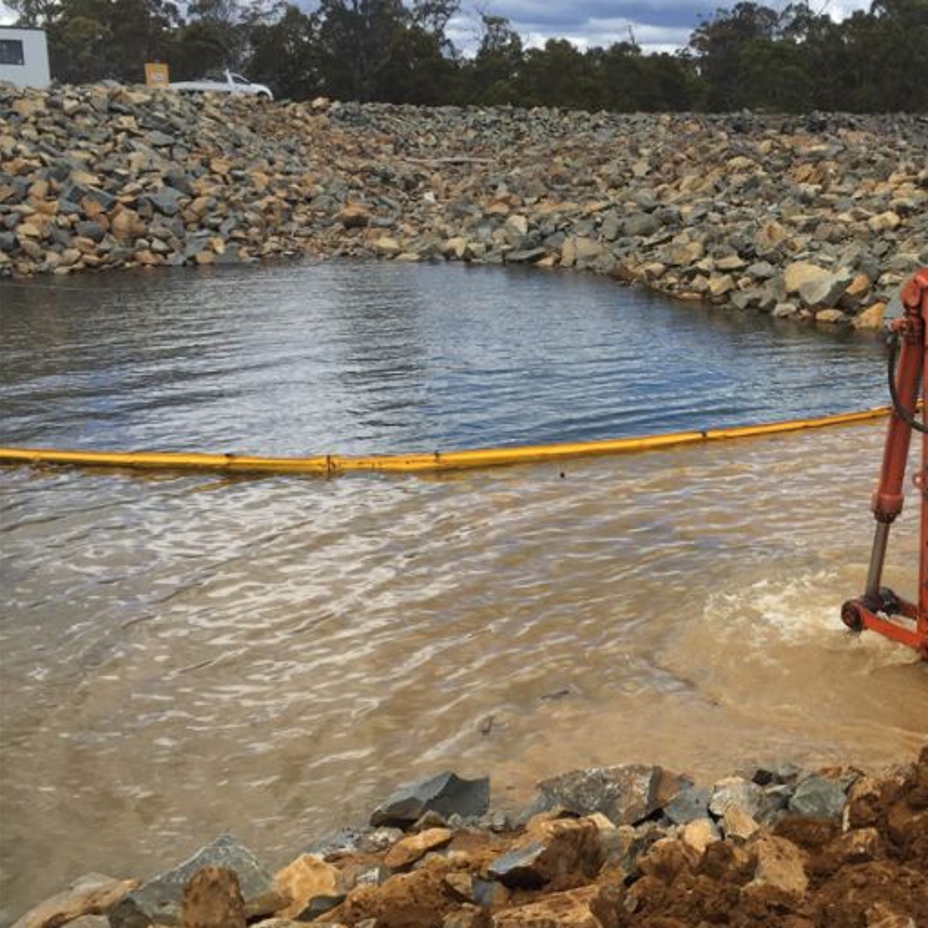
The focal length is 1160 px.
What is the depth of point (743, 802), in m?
4.234
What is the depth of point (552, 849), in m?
3.713
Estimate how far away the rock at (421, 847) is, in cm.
412.5
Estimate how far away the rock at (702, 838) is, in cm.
393.2
